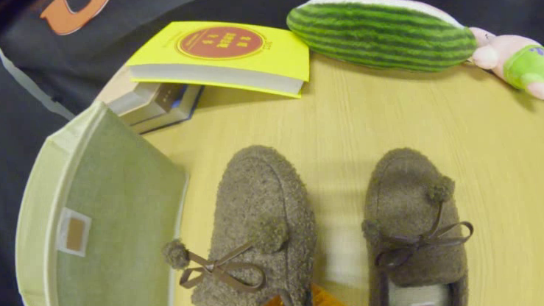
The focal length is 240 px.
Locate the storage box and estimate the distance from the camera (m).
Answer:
(101,248), 0.154 m

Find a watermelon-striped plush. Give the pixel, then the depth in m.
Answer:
(381, 34), 0.256 m

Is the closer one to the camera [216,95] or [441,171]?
[441,171]

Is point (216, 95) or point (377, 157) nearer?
point (377, 157)

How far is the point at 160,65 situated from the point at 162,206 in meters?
0.221

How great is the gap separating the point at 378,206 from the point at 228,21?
1.938 ft

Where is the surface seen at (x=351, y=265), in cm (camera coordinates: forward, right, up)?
(18.9, 7.4, -12.0)

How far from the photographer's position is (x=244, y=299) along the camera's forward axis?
3.94 inches

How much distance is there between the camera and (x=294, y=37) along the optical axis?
38.7cm

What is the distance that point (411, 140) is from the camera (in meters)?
0.253

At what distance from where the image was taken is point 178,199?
11.36 inches

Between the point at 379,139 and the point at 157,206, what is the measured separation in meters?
0.278

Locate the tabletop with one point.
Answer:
(518,168)

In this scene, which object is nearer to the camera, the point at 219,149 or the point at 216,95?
the point at 219,149

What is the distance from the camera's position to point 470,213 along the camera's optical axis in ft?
0.582

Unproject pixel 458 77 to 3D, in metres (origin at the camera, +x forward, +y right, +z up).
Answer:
(0.295, 0.312, 0.173)

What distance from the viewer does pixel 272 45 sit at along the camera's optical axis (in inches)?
13.88

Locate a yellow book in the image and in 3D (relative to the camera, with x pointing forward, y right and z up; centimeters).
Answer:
(222, 57), at (31.0, -7.3, 16.0)

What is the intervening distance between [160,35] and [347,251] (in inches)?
18.46

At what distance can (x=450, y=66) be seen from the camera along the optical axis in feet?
0.871

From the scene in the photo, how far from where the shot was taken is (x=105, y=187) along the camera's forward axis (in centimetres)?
17.8
